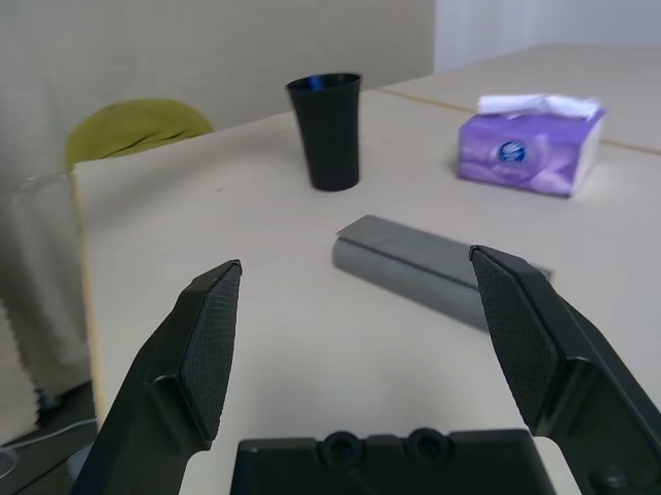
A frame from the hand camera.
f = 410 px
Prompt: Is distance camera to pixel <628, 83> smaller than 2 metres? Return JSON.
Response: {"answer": true}

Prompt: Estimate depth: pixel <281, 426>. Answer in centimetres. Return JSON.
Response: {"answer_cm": 22.1}

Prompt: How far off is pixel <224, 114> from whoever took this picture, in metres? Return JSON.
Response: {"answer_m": 1.134}

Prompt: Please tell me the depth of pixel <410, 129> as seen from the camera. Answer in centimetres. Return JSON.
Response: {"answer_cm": 59.6}

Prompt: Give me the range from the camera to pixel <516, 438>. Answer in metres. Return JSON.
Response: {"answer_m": 0.062}

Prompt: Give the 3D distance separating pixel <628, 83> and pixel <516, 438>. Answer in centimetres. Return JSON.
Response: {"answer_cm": 85.9}

